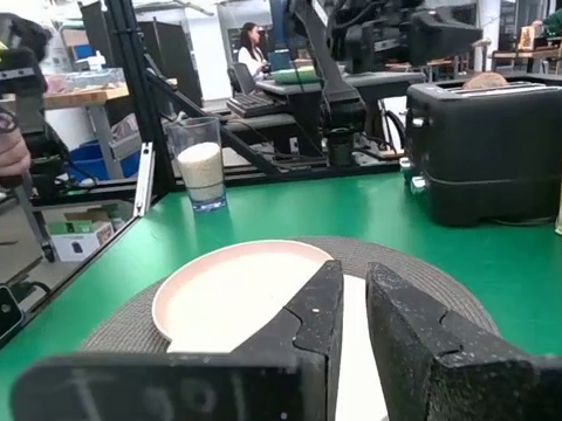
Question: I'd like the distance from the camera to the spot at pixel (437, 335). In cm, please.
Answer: About 6.1cm from the camera.

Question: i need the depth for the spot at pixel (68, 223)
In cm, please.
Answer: 357.2cm, roughly.

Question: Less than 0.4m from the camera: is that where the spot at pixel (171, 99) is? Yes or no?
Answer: no

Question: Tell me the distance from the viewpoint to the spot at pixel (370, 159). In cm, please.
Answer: Looks like 81.8cm.

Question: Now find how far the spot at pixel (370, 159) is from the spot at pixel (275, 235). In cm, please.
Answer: Estimated: 35.8cm.

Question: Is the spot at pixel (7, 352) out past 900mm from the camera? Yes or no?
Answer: no

